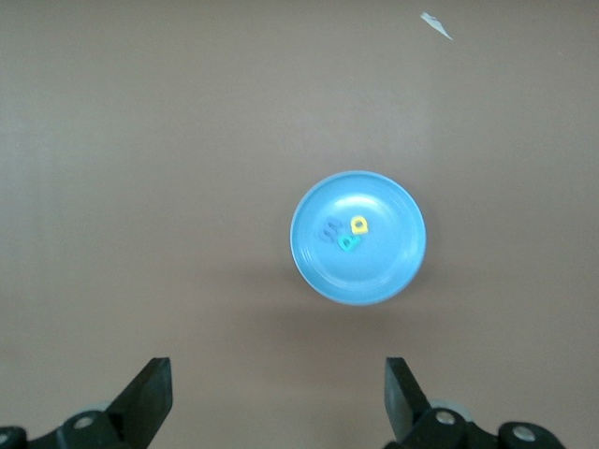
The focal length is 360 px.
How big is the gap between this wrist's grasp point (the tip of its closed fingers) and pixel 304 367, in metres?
0.453

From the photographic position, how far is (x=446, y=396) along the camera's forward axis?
1.847 ft

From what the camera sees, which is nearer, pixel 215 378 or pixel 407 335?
pixel 407 335

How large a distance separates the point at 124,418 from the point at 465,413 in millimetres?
591

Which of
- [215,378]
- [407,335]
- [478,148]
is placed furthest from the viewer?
[215,378]

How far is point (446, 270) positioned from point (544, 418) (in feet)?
0.893

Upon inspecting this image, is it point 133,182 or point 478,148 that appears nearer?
point 478,148

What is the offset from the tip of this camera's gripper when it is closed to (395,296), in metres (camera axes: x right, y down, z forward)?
(0.153, 0.041, 0.393)

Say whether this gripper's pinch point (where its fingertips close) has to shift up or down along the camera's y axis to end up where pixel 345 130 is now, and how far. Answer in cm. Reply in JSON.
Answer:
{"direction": "up", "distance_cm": 20.9}

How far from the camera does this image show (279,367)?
0.593 metres

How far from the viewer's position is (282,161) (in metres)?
0.557

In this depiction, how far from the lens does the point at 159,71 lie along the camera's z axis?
1.860 ft

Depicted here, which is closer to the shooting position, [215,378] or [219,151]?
[219,151]

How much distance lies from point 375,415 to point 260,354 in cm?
21.0

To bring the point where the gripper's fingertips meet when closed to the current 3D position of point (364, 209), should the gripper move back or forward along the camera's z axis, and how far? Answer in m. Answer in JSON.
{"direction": "forward", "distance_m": 0.376}

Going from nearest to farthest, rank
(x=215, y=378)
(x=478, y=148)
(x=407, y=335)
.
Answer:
(x=478, y=148)
(x=407, y=335)
(x=215, y=378)

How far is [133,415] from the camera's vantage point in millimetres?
117

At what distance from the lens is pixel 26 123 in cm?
60.3

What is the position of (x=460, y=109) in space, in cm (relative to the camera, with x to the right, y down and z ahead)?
(22.8, -17.1, 51.9)

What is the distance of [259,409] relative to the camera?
0.605 meters

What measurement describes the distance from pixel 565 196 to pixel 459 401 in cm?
34.6

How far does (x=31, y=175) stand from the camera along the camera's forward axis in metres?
0.612

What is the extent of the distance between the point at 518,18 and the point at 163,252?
630 millimetres

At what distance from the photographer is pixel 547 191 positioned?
516 mm

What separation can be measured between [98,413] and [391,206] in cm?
47.4

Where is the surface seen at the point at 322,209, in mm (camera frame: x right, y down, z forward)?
(30, -29, 547)

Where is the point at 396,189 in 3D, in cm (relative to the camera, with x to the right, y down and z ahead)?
(13.4, -5.6, 51.8)
